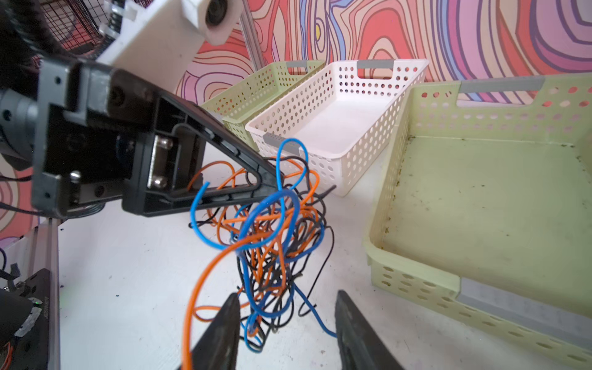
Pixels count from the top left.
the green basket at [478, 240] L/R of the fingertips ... right
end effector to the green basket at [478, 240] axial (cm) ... 11
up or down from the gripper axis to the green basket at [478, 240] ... down
